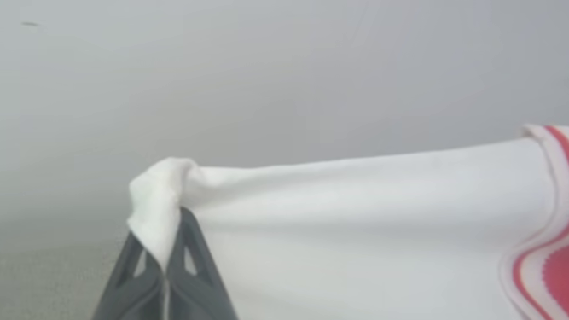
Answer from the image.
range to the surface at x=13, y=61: 36.9cm
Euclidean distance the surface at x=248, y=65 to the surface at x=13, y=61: 23.8cm
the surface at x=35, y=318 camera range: 29.3cm
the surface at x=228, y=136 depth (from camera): 48.5cm
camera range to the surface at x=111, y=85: 41.2cm
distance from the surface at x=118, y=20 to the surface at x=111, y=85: 6.8cm
